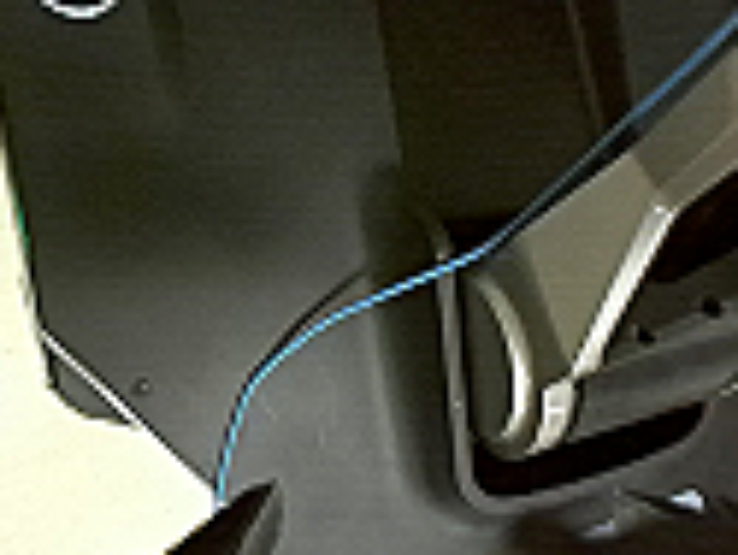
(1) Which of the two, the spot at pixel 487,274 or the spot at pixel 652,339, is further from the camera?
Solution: The spot at pixel 487,274.
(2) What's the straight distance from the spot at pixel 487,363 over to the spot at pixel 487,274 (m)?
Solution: 0.050 metres.
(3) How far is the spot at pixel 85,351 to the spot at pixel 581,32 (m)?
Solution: 0.424 metres.
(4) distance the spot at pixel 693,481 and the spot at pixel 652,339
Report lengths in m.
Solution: 0.259 metres.
